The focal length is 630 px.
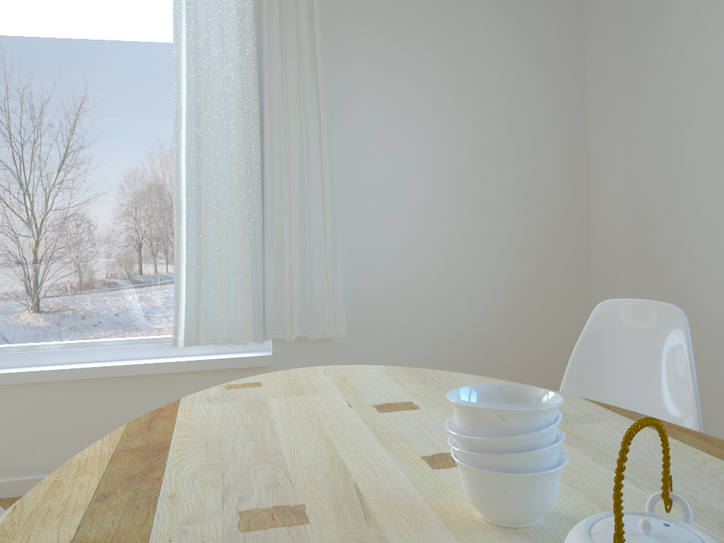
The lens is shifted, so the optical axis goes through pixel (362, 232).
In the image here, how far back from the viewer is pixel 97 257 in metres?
2.87

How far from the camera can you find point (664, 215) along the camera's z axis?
2.78 meters

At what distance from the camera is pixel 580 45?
10.9 feet

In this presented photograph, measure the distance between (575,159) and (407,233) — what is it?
101 centimetres

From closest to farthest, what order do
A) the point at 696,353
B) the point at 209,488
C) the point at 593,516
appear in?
1. the point at 593,516
2. the point at 209,488
3. the point at 696,353

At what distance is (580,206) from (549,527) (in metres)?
2.75

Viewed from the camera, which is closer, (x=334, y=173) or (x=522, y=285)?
(x=334, y=173)

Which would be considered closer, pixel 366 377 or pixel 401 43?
pixel 366 377

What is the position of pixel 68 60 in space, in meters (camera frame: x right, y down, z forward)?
(-1.34, -0.78, 2.85)

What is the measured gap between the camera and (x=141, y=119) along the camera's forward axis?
2920 millimetres

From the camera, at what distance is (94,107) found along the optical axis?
287 centimetres

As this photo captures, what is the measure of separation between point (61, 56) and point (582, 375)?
2560 millimetres

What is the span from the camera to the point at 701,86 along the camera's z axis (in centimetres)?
255

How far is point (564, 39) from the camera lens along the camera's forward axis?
331 centimetres

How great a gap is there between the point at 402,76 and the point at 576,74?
966 millimetres

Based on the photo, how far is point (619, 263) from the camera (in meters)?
3.11

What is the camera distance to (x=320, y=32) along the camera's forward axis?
2942 mm

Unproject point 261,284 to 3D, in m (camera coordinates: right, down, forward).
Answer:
(-0.45, 0.24, 2.83)

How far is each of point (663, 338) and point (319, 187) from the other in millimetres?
1704

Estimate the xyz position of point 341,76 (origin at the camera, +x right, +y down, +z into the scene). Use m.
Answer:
(-0.10, -0.75, 3.04)

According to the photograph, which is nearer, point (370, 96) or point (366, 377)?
point (366, 377)

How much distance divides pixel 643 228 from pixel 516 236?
1.98 feet

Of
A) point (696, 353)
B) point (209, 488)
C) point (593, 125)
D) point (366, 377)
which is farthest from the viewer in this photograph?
point (593, 125)
